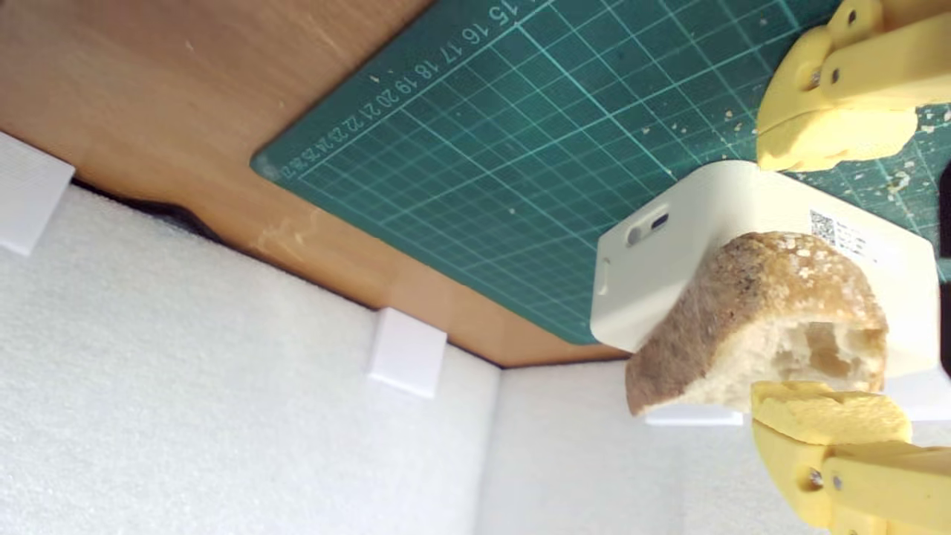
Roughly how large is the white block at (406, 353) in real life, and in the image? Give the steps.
Real span ≈ 6.6 cm
Edge pixels: (399, 388), (414, 318)
Apparent span = √((414 - 399)² + (388 - 318)²) = 72 px
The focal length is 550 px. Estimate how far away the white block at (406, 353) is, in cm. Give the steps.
Distance = focal length · real span / apparent span = 550 · 6.6 / 72 = 50.4 cm
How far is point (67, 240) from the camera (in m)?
0.37
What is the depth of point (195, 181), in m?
0.37
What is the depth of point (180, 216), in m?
0.41
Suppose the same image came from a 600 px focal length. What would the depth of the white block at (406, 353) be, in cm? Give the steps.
Distance = focal length · real span / apparent span = 600 · 6.6 / 72 = 55.0 cm
